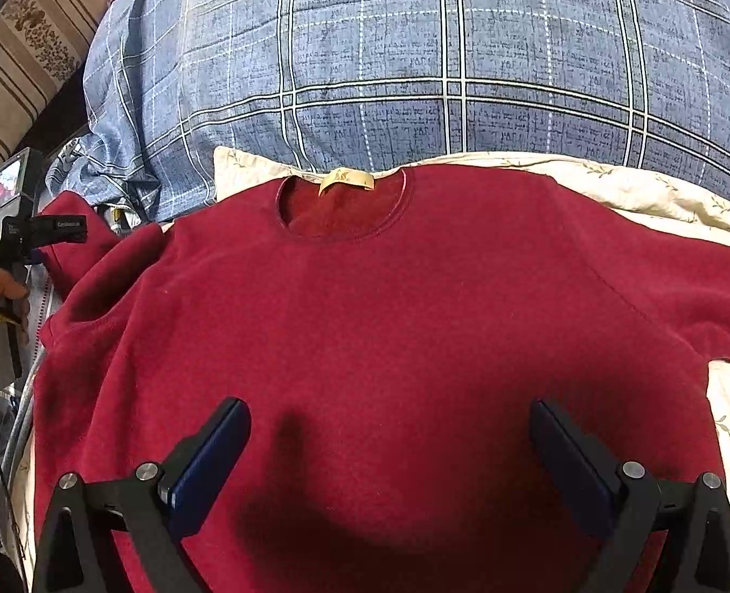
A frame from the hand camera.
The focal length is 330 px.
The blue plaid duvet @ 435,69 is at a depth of 0.216 m.
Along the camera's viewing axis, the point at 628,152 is 0.186 m out.
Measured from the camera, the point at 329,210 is 0.231 m away.
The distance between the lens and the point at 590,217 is 0.174 m.
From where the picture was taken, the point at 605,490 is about 0.054 m away.
